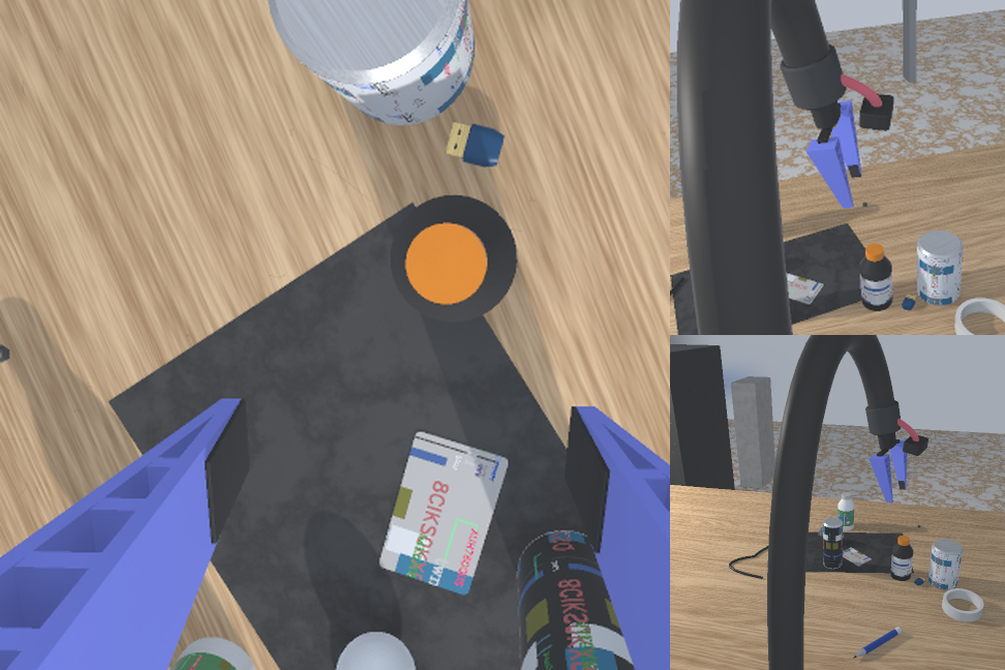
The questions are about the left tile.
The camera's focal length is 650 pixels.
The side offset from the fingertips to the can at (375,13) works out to 1.3 cm left.
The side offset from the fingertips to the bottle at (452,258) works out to 1.6 cm right.
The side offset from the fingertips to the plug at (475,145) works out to 3.2 cm right.
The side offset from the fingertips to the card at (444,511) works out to 1.9 cm right.
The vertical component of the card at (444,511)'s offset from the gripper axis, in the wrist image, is 15.6 cm down.
